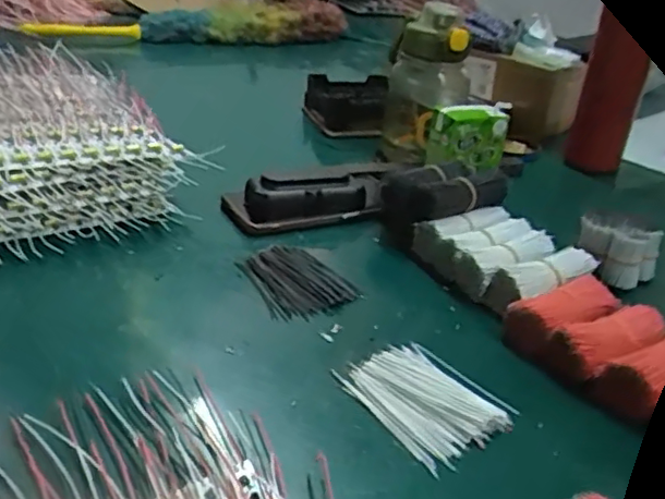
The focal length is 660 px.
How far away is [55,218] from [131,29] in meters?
0.72

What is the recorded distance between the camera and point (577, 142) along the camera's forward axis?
2.828 feet

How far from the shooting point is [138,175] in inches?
21.73

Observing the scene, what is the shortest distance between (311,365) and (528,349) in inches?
5.54

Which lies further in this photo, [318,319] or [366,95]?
[366,95]

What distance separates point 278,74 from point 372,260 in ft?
2.49

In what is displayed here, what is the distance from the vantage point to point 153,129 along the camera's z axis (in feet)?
2.02

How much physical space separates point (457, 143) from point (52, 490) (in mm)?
455

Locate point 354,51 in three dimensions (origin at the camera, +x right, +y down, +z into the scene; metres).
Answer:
(0.041, -0.363, 1.202)

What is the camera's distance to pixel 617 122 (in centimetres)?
85.9

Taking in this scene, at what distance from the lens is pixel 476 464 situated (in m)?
0.35

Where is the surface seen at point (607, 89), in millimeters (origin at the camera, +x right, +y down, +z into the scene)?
(346, -201, 825)

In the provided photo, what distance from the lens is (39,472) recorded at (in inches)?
12.17

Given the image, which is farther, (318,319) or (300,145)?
(300,145)

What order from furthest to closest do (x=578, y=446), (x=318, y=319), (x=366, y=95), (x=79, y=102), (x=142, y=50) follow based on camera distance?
(x=142, y=50), (x=366, y=95), (x=79, y=102), (x=318, y=319), (x=578, y=446)

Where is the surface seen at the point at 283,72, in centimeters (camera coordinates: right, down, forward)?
(-8.9, -32.5, 120.3)

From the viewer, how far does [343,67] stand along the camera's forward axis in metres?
1.15

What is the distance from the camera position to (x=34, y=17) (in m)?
1.14

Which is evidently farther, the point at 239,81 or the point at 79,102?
the point at 239,81

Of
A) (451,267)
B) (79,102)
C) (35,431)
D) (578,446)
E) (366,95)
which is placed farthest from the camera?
(366,95)

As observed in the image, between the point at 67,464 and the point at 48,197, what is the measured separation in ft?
0.88

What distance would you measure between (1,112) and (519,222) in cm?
47.1

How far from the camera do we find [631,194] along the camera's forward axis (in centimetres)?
69.0
